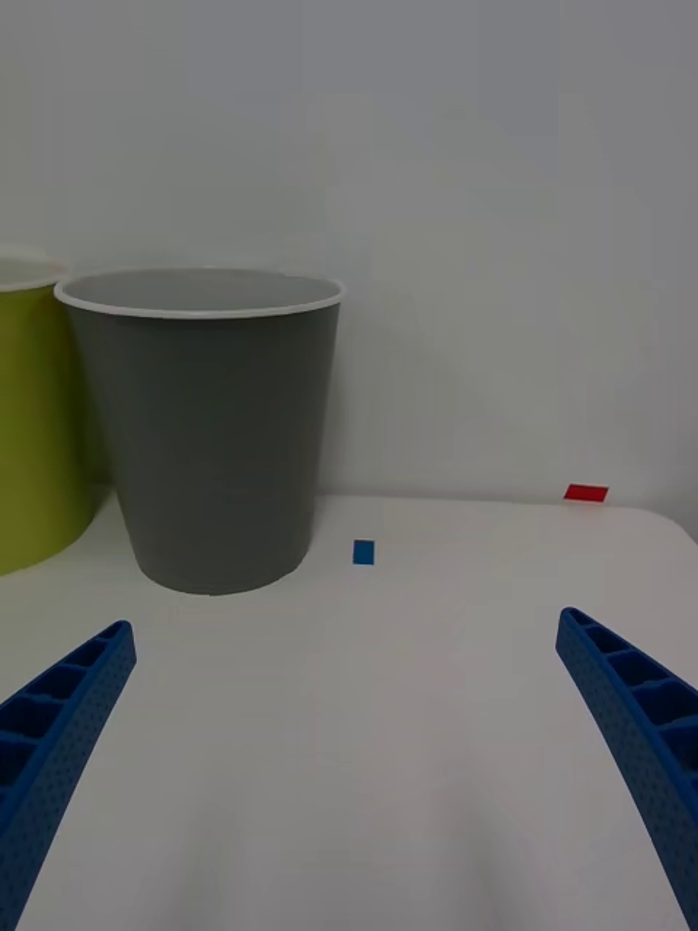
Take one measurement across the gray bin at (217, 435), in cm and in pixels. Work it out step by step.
Physical size ≈ 28.0 cm
Edges: (188, 593), (200, 267)
Apparent size = √((200 − 188)² + (593 − 267)²) = 326 px
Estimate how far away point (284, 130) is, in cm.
45.9
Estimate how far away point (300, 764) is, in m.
0.329
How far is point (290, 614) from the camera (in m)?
0.440
